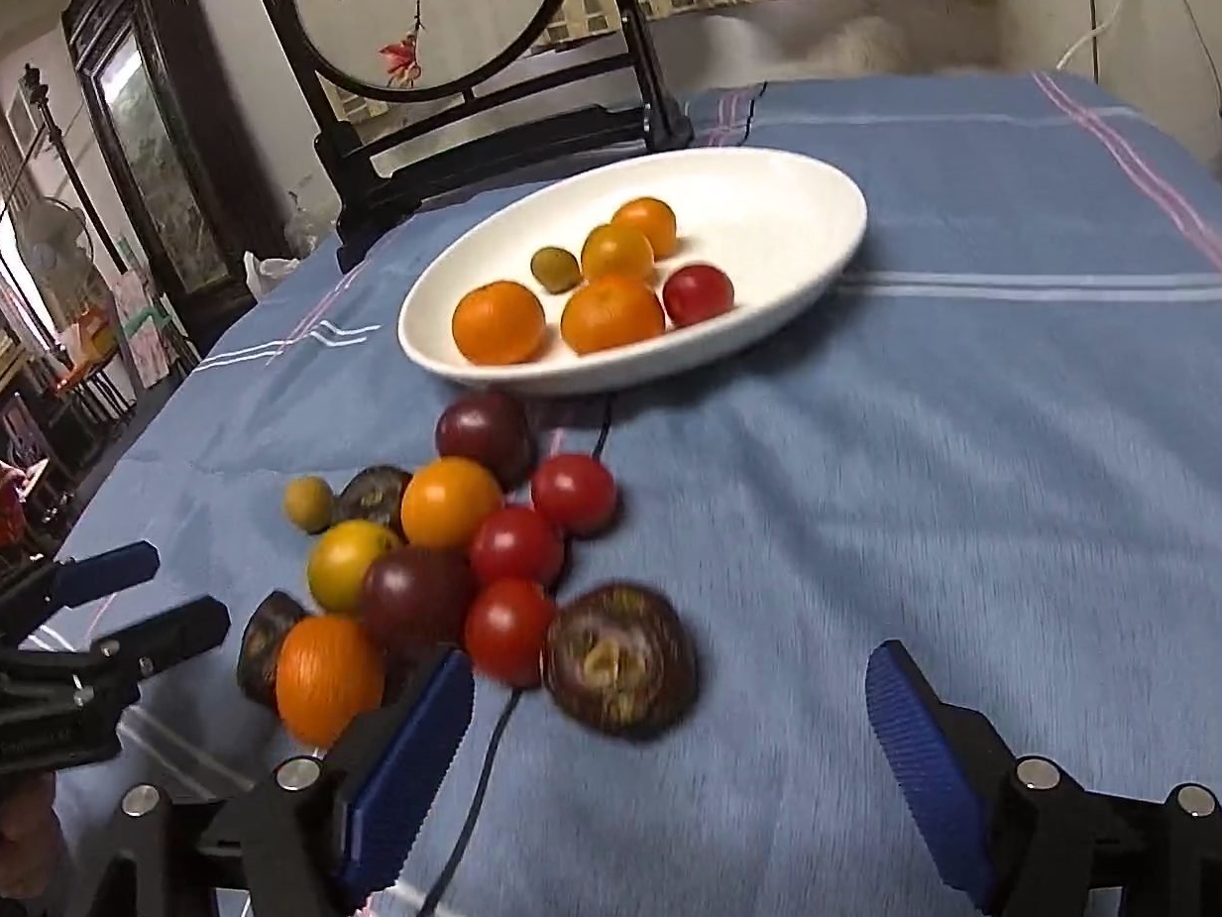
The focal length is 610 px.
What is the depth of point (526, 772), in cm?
15.2
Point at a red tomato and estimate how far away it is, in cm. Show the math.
Pixel: (697, 291)
Edges: (663, 304), (730, 281)
Size in the image = √((730 - 663)² + (304 - 281)²) = 71 px
Actual size ≈ 3.0 cm
Distance = focal length · actual size / size in the image = 610 · 3.0 / 71 = 25.8 cm
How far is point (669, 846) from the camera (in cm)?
13.0
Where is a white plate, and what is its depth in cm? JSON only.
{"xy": [787, 202], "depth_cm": 32.0}
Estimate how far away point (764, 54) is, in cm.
90.8
